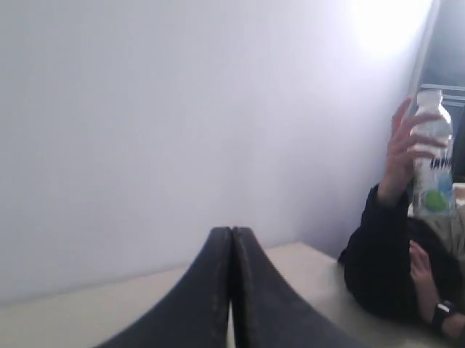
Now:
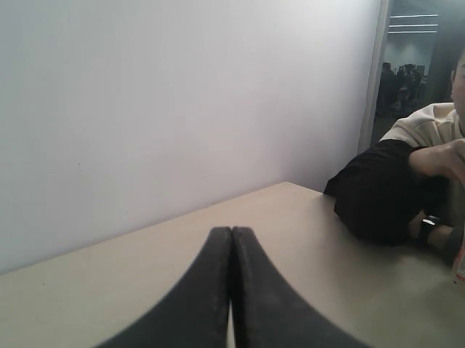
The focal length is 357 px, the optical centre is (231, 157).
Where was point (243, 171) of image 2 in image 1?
[258, 227]
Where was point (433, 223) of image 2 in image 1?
[448, 310]
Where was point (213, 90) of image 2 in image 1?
[241, 146]
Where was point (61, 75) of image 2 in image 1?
[108, 119]
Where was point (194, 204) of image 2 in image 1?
hidden
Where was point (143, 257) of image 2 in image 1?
[152, 302]
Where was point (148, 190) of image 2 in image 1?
[166, 234]
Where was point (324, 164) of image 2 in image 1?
[339, 230]
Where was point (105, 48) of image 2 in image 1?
[151, 99]
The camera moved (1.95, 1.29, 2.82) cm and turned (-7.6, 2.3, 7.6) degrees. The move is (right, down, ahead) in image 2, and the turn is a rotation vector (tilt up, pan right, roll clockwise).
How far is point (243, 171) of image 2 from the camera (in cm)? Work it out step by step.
Same point in image 1: (258, 227)
Lens distortion: small
Without the rotation = (258, 227) rotated by (7.6, -2.3, -7.6) degrees = (249, 176)
Shift in x = 249 - 243 = 6 px, too small to triangulate
Estimated depth ≈ 94.7 cm
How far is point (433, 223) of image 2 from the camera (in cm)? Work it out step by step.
Same point in image 1: (448, 310)
Lens distortion: small
Without the rotation = (448, 310) rotated by (7.6, -2.3, -7.6) degrees = (435, 227)
Shift in y = 227 - 223 = 4 px, too small to triangulate
Estimated depth ≈ 62.8 cm
